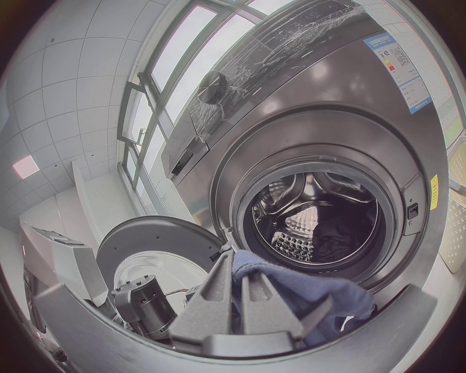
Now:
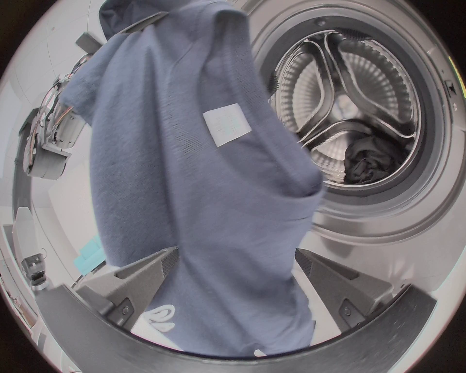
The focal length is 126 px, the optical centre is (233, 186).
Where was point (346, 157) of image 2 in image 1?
[315, 234]
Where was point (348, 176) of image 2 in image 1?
[316, 253]
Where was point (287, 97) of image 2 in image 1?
hidden
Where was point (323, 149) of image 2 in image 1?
[296, 219]
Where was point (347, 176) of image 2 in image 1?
[316, 252]
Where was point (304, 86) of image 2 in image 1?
hidden
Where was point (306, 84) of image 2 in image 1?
hidden
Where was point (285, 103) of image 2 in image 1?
hidden
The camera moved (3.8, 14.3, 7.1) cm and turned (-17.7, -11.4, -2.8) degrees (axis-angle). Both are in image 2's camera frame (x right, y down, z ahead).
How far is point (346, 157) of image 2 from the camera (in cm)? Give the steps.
Same point in image 1: (315, 234)
Lens distortion: too large to triangulate
Estimated depth ≈ 24.9 cm
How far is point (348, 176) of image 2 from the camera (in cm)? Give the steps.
Same point in image 1: (316, 253)
Lens distortion: too large to triangulate
Estimated depth ≈ 23.5 cm
